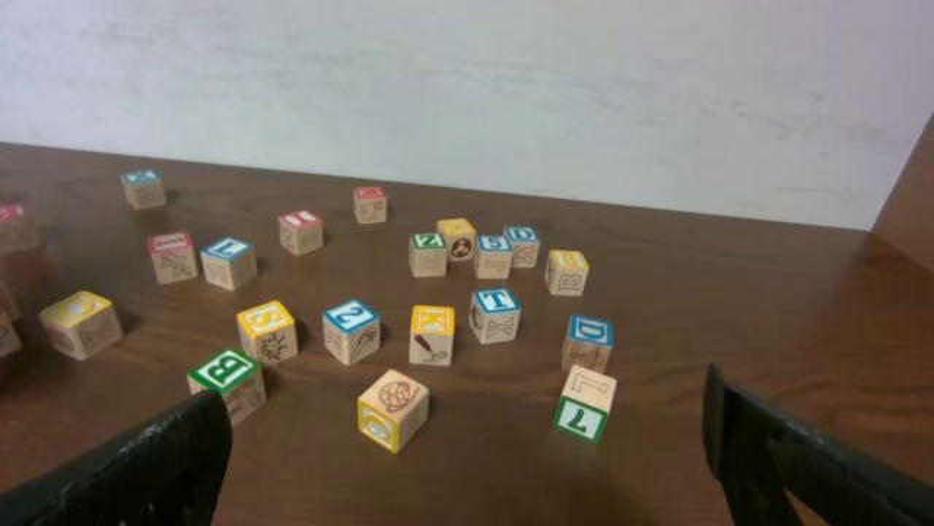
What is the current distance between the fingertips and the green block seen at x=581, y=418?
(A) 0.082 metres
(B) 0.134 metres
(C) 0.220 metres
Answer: (C)
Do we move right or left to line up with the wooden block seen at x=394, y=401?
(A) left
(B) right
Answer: (A)
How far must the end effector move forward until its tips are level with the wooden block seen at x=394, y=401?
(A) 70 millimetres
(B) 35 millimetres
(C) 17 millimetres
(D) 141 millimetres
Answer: (D)
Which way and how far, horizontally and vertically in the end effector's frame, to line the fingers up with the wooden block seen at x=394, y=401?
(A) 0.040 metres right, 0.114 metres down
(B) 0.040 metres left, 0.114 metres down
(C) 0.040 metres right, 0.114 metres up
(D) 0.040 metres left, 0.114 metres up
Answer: (B)
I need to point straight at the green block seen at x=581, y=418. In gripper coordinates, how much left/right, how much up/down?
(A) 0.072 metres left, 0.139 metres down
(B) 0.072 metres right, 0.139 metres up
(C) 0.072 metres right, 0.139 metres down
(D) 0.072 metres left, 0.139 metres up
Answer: (C)
